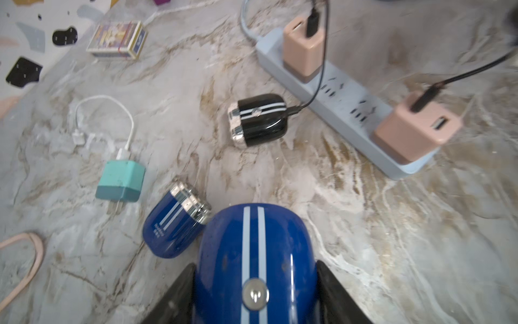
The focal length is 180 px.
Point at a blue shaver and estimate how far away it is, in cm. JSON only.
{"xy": [177, 219], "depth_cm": 18.3}
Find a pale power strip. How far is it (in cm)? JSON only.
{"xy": [353, 110], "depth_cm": 19.3}
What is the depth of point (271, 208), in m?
0.09
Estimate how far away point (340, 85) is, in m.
0.20
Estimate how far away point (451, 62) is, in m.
0.22
